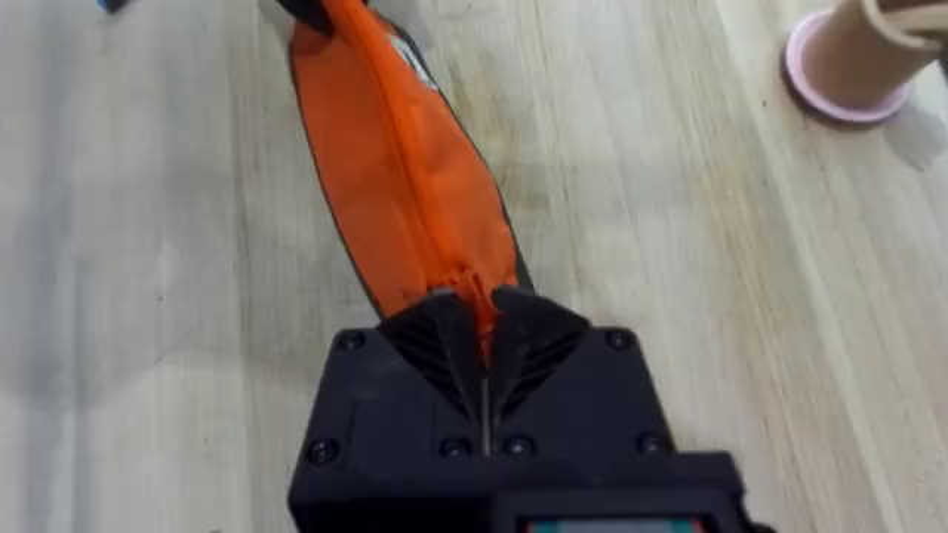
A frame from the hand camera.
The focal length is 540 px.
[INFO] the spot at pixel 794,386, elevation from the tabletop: 0.000 m
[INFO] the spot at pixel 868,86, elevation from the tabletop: 0.030 m
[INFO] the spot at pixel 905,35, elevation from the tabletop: 0.063 m
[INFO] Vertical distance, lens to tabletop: 0.301 m
